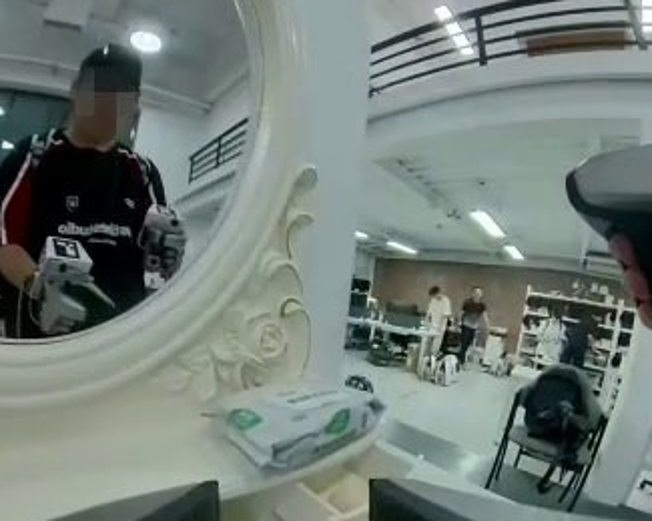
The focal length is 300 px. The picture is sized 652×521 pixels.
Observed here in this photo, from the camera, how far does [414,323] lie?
5.127 m

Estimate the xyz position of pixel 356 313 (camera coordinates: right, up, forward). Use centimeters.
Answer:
(55.8, -95.1, 545.2)

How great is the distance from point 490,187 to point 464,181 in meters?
0.353

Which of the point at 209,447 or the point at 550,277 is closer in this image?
the point at 209,447

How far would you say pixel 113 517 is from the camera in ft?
0.140

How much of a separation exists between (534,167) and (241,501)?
143.12 inches

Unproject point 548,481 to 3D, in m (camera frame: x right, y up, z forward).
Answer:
(1.157, -1.004, 1.071)

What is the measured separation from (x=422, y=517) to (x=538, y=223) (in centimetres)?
540.7

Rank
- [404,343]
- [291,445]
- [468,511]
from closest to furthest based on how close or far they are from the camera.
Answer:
1. [468,511]
2. [291,445]
3. [404,343]

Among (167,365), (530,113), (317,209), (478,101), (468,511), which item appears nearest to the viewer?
(468,511)

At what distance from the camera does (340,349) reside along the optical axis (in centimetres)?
53.2

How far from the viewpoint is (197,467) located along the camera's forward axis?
0.674ft

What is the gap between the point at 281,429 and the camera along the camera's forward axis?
0.224m

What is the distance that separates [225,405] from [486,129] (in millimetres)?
2649

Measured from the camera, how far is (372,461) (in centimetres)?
32.5

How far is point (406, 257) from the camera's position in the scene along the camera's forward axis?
5.726 metres

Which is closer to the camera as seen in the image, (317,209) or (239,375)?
(239,375)

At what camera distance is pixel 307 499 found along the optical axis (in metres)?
0.219

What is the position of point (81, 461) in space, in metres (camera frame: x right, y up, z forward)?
(-0.218, -0.169, 0.175)

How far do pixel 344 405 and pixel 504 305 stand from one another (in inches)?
238.77

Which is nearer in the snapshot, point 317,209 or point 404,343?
point 317,209

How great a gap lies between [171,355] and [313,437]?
0.163 meters

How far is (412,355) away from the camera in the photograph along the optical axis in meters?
4.708
